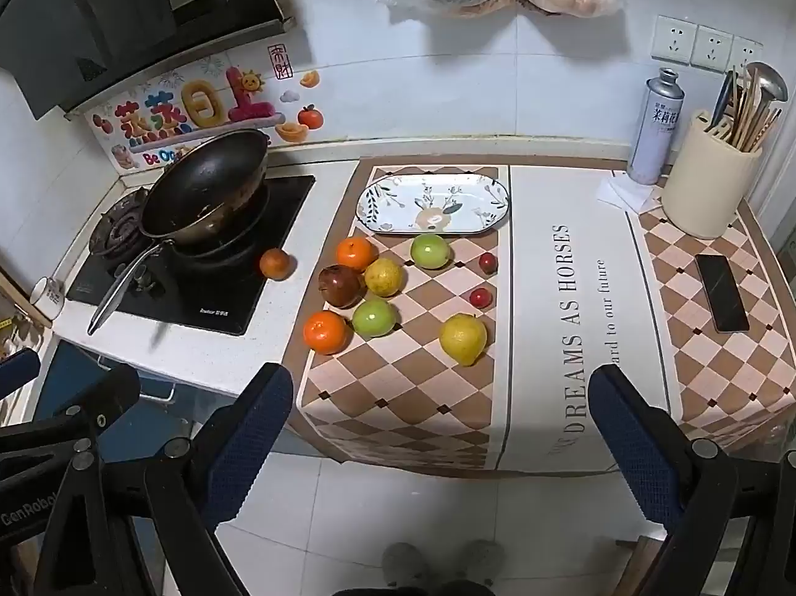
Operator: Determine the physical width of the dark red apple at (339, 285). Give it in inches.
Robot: 2.6 inches
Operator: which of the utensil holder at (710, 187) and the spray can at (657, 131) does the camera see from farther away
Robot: the spray can
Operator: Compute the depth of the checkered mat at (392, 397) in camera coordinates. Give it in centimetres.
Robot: 48.8 centimetres
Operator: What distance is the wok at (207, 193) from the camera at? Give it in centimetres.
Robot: 72.7 centimetres
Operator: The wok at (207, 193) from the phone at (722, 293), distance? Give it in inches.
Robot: 40.7 inches
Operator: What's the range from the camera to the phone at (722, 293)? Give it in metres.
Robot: 0.514 metres
